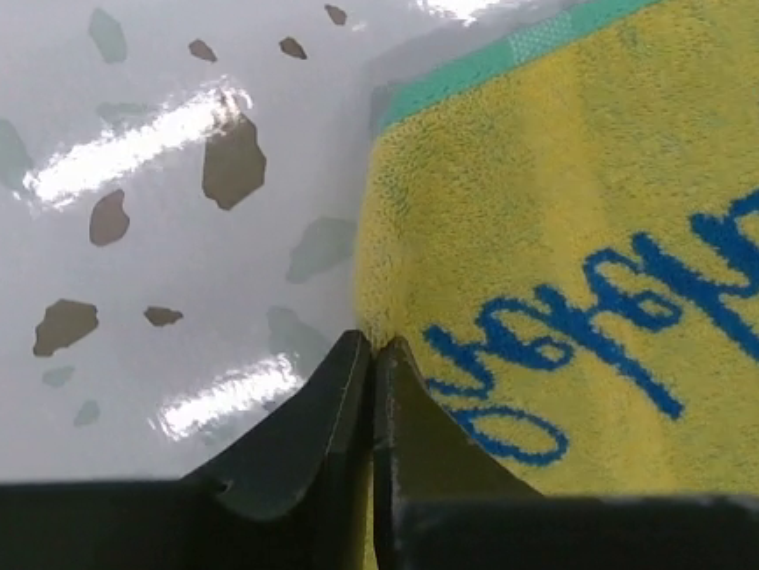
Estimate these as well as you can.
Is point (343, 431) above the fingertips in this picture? No.
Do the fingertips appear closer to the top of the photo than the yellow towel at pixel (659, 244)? No.
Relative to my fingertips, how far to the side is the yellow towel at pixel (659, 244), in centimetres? About 7 cm right.
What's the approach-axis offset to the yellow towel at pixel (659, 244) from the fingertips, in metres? That'd be 0.02 m.
